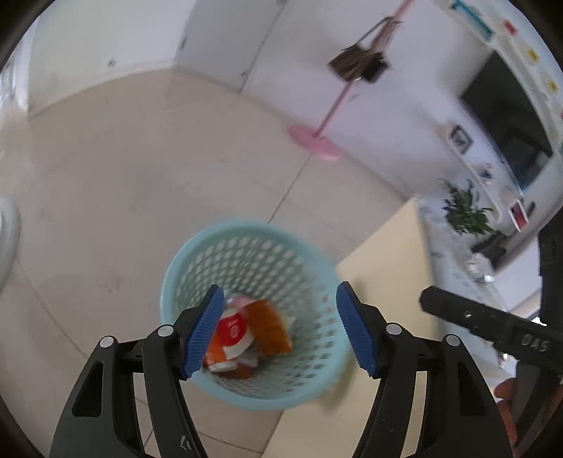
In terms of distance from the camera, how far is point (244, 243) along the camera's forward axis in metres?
0.352

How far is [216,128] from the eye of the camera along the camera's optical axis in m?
0.952

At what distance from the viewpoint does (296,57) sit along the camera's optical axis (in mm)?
1142

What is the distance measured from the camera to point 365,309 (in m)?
0.088

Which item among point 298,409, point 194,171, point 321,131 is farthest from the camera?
point 321,131

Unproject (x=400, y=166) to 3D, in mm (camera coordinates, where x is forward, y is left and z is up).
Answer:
(1416, -909, 506)

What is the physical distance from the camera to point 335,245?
79.8 cm

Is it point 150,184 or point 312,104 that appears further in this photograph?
point 312,104

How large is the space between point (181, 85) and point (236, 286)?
1.495 m

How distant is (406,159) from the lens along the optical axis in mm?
1359

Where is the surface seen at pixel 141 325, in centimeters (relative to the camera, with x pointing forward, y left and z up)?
(36.9, 30.4, -20.2)

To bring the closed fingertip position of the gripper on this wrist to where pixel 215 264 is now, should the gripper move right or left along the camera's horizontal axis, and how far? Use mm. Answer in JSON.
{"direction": "left", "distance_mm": 111}

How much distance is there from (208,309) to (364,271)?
414 mm

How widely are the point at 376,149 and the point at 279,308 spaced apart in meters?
1.436

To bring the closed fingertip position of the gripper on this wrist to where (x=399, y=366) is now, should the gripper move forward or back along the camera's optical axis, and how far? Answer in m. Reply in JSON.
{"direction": "back", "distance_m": 0.077}

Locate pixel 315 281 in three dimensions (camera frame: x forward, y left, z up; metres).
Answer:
(0.354, -0.056, -0.081)

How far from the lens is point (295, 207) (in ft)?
2.714

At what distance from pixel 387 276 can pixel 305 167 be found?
2.714 feet

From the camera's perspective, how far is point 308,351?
1.071 ft

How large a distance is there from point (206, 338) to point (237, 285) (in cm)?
36.2

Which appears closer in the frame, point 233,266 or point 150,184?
point 233,266

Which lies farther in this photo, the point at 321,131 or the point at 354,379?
the point at 321,131

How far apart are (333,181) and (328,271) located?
858mm

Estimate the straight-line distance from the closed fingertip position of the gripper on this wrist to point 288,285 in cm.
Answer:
27.2

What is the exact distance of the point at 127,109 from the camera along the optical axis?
774 mm

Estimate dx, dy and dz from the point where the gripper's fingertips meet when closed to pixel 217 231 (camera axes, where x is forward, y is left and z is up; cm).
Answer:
(17.6, 9.3, 3.7)

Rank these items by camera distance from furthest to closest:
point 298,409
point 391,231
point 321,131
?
point 321,131, point 391,231, point 298,409
